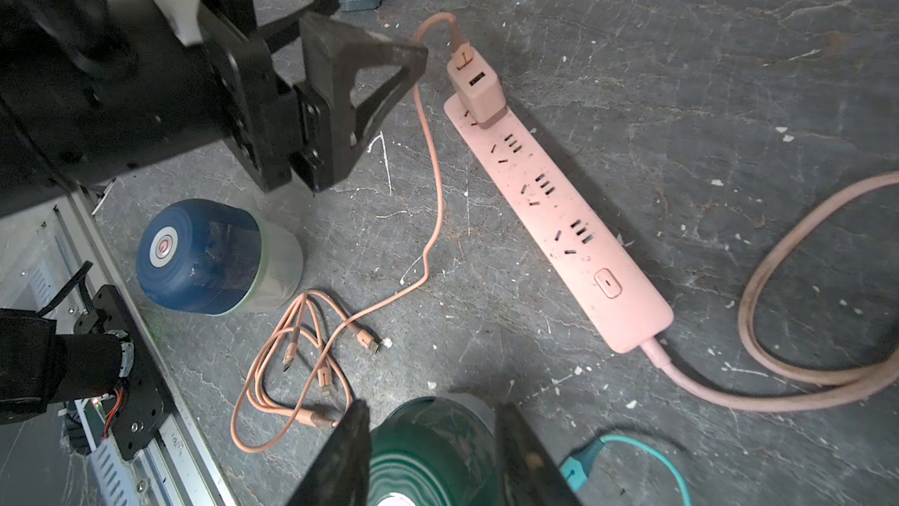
**If the photo is revealed on screen with an upward wipe, which of the plug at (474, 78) or the green grinder shows up first?**
the green grinder

**If the image is covered over from the top downward, is the plug hidden before the green grinder?**
yes

**Would a depth camera at this viewpoint give the green grinder a lesser depth reading than the plug?**
yes

**Would it be incorrect to say the green grinder sits farther from the lens than the plug?**
yes

